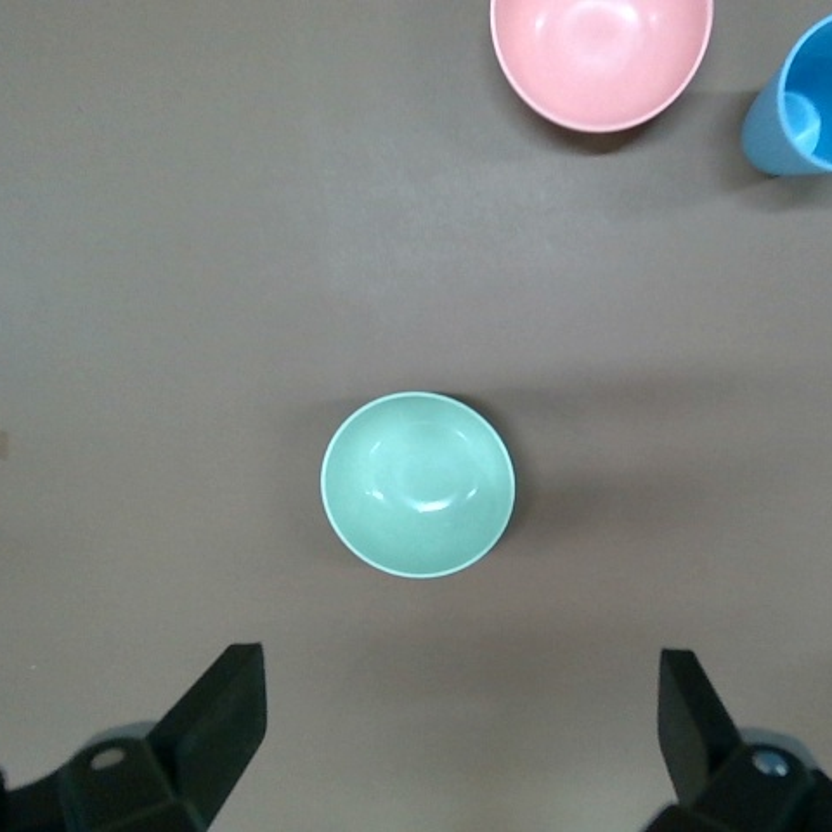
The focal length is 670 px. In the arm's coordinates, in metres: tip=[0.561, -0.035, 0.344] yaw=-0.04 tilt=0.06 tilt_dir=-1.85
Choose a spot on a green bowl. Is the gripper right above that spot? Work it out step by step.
Green bowl: at (416, 481)
Spot straight below the gripper: (500, 414)
Error right in the image ≈ -0.064 m
Error up in the image ≈ -0.050 m
Image right, in the arm's axes = (cos(yaw), sin(yaw)) = (cos(-0.04), sin(-0.04)) = (0.999, -0.040)
Image up, in the arm's axes = (-sin(yaw), cos(yaw)) = (0.040, 0.999)
Move = error right × image right + error up × image up = -0.064 × (0.999, -0.040) + (-0.050) × (0.040, 0.999) = (-0.066, -0.047) m
New position = tip + move = (0.561, -0.035) + (-0.066, -0.047) = (0.495, -0.082) m
Distance to move = √((-0.066)² + (-0.047)²) = 0.081 m
Lined up (within 0.02 m)? 0.081 ≥ 0.02, so no
